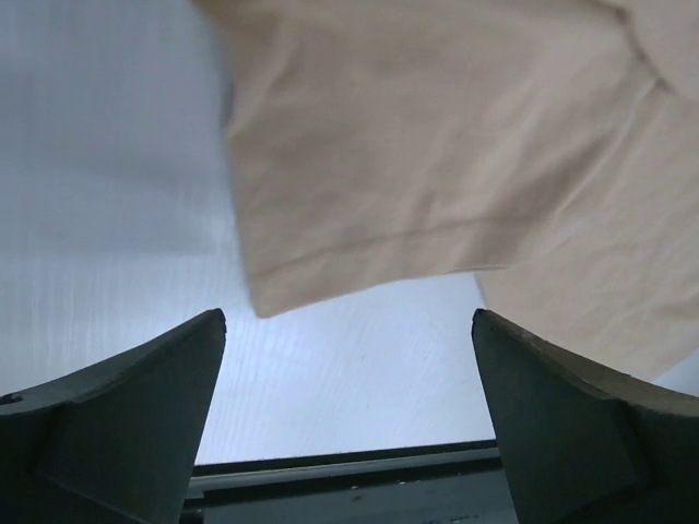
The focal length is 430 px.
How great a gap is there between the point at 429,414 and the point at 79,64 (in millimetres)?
259

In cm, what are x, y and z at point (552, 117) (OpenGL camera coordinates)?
(9.0, 6.7, -18.7)

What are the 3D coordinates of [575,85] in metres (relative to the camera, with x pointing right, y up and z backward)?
(0.098, 0.078, -0.182)

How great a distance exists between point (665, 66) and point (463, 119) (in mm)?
103

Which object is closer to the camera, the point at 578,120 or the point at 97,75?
the point at 97,75

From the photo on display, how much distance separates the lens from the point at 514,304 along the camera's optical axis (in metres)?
0.248

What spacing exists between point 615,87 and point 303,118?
0.469ft

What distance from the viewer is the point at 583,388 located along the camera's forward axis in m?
0.079

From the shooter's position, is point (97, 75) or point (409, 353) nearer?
point (97, 75)

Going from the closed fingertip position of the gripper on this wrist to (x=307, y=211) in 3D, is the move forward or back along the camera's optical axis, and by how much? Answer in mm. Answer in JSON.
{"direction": "forward", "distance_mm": 25}

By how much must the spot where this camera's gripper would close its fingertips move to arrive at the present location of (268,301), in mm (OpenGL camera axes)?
(-34, 2, -43)

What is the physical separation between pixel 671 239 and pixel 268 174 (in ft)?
0.831

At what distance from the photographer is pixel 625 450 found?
65 mm

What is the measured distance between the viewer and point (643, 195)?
233mm

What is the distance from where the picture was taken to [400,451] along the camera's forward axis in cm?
29.9

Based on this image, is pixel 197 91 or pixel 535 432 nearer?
pixel 535 432

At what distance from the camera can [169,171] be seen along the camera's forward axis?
0.489 ft

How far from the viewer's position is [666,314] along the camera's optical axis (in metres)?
0.312

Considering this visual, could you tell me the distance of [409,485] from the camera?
0.324 meters

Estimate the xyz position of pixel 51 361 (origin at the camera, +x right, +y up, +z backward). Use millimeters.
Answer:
(-121, -38, -175)

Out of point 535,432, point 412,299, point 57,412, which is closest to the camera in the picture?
point 57,412

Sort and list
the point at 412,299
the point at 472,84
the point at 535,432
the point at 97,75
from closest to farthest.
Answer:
the point at 535,432
the point at 97,75
the point at 472,84
the point at 412,299

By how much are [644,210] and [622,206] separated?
0.020m

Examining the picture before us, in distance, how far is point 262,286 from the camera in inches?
7.38

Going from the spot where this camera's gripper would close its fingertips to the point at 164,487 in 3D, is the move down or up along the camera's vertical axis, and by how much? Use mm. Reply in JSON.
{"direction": "down", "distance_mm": 35}

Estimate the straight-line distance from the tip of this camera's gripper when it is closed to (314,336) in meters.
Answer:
0.068

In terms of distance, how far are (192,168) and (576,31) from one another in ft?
0.520
